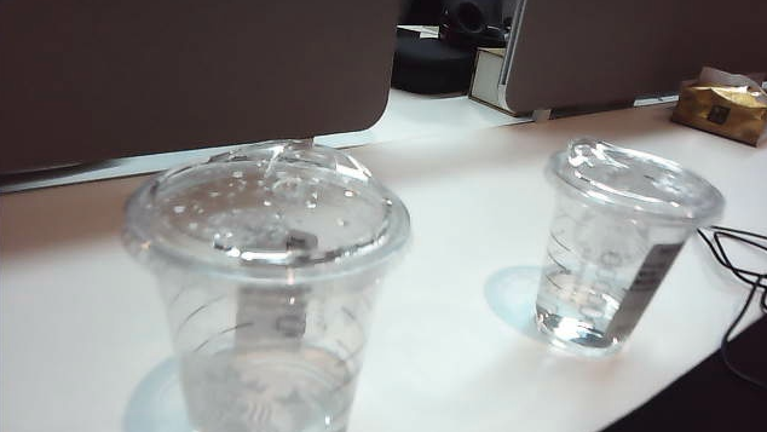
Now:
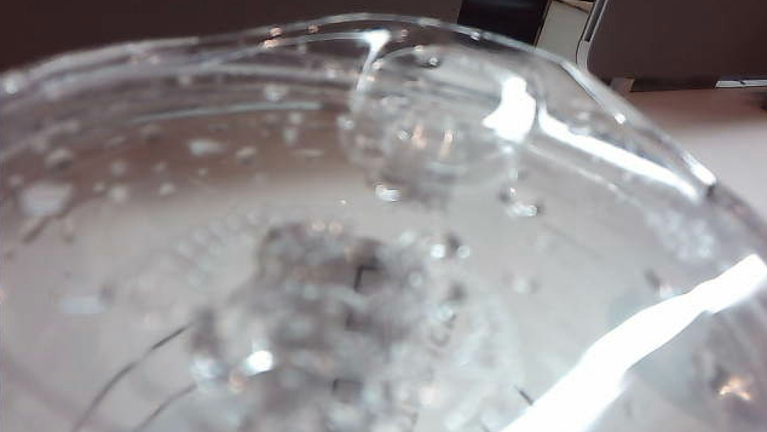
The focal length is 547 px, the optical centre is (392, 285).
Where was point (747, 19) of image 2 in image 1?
[644, 50]
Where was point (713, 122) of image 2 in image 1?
[619, 138]
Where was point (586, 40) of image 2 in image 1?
[502, 84]
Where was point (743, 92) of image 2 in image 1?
[658, 108]
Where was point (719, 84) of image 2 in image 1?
[637, 103]
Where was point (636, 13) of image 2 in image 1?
[542, 59]
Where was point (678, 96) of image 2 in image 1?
[595, 118]
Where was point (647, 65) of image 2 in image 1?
[561, 97]
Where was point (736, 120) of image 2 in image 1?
[642, 133]
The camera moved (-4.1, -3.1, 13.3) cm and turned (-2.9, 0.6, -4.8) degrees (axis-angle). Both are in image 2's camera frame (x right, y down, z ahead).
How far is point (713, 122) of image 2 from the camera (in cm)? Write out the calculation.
Same point in image 1: (619, 138)
Lens distortion: small
Without the rotation = (619, 138) rotated by (2.9, -0.6, 4.8) degrees = (628, 128)
Shift in x = 628 - 713 = -85 px
Pixels from centre = 628 - 392 = 236 px
Depth = (focal length · move right - pixels from centre · move ahead) / shift = (547 · (-4.1) - 236 · 13.3) / (-85) = (-2242.7 - 3138.8) / (-85) = -5381.5 / (-85) = 63.3 cm
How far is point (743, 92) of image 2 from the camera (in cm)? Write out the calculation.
Same point in image 1: (658, 108)
Lens distortion: small
Without the rotation = (658, 108) rotated by (2.9, -0.6, 4.8) degrees = (671, 101)
Shift in x = 671 - 743 = -72 px
Pixels from centre = 671 - 392 = 279 px
Depth = (focal length · move right - pixels from centre · move ahead) / shift = (547 · (-4.1) - 279 · 13.3) / (-72) = (-2242.7 - 3710.7) / (-72) = -5953.4 / (-72) = 82.7 cm
